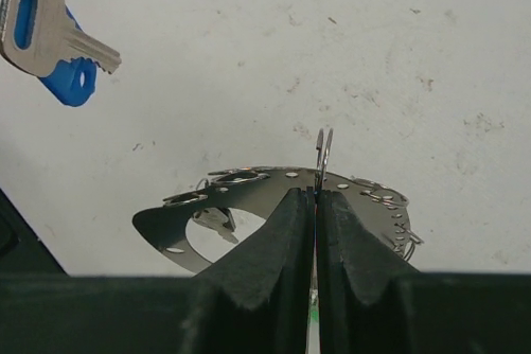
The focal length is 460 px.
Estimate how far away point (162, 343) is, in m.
0.032
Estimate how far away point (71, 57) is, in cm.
12.3
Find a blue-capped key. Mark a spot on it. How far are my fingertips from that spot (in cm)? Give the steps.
Where the fingertips would meet: pixel (314, 197), depth ~ 14.9 cm
Blue-capped key: pixel (47, 47), depth ~ 11.6 cm
Ahead = object depth - fingertip depth = 11.6 - 14.9 = -3.3 cm
Right of the fingertips ~ -6.7 cm
Down from the fingertips ~ -4.2 cm
Distance = sqrt(ahead**2 + right**2 + down**2) = sqrt((-3.3)**2 + (-6.7)**2 + (-4.2)**2) = 8.6 cm
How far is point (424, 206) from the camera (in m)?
0.398
